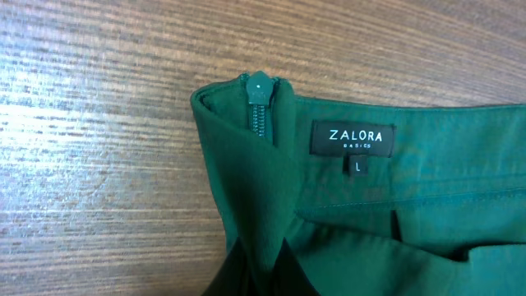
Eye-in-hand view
What distance separates the small label at pixel (340, 138) from the camera? (Unit: centimetres)
It's about 12 centimetres away.
What is the depth value of the garment at pixel (408, 228)? (Unit: centimetres)
Somewhere near 14 centimetres.
